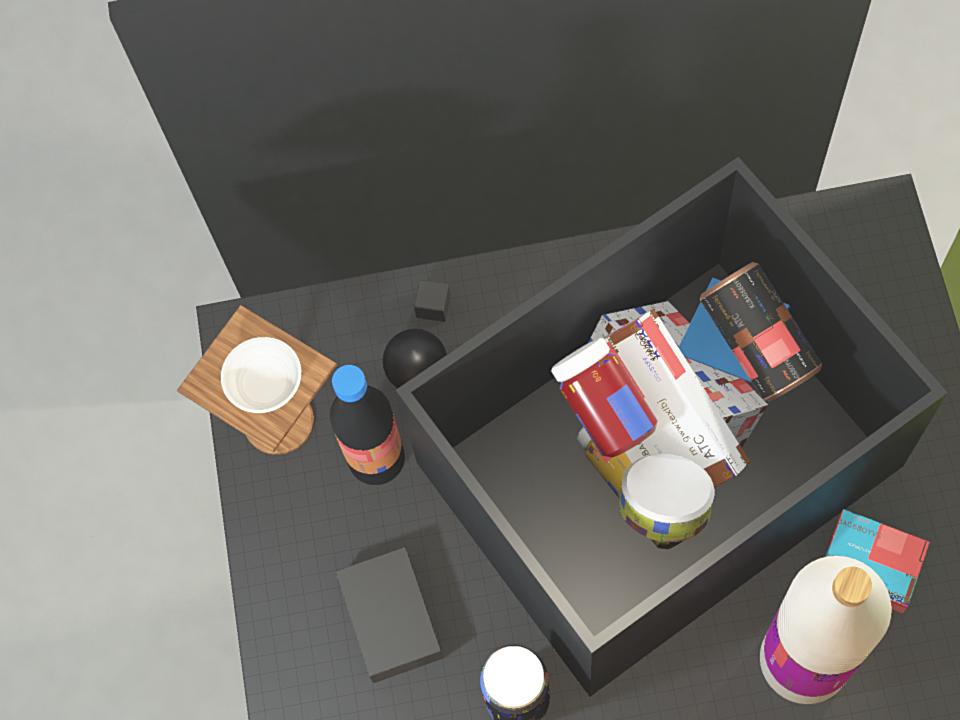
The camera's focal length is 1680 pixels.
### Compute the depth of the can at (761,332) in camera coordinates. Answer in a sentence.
The z-distance from the camera to the can at (761,332) is 1.59 meters.

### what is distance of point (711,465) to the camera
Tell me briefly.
The scene depth at point (711,465) is 1.57 meters.

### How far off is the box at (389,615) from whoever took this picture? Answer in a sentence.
In camera coordinates, the box at (389,615) has a depth of 1.65 meters.

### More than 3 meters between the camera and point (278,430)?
no

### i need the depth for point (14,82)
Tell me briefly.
Point (14,82) sits 2.94 meters from the camera.

